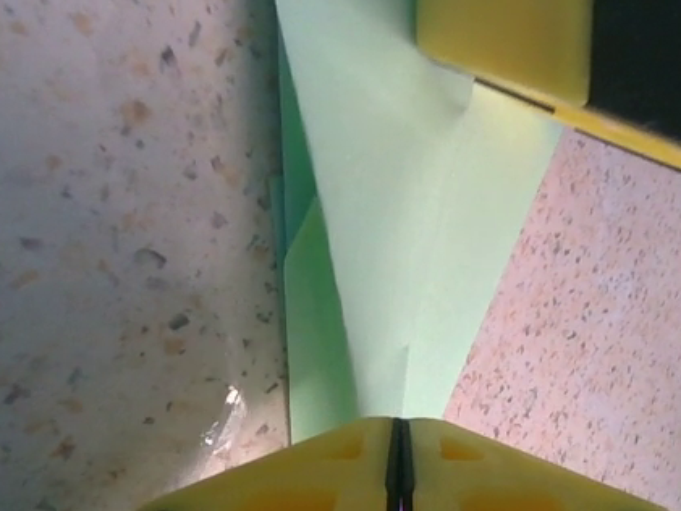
Can you tell me whether the surface at (70, 185) or the paper plane at (393, 201) is closer to the camera? Reply in plain English.

That would be the surface at (70, 185).

Tell me how far into the scene the surface at (306, 468) sits, measured from the camera. Reply in plain English.

About 7.5 centimetres.

What distance separates the paper plane at (393, 201) from the surface at (337, 46)? Reply in plain English.

Somewhere around 3.0 centimetres.

The surface at (191, 181) is how far from the surface at (353, 387)? Reply in plain English.

The distance is about 5.0 centimetres.

The surface at (337, 46) — depth? Reply in plain English.

It's roughly 10.2 centimetres from the lens.

Quick one: depth of the surface at (353, 387)? Reply in plain English.

Maybe 11.8 centimetres.

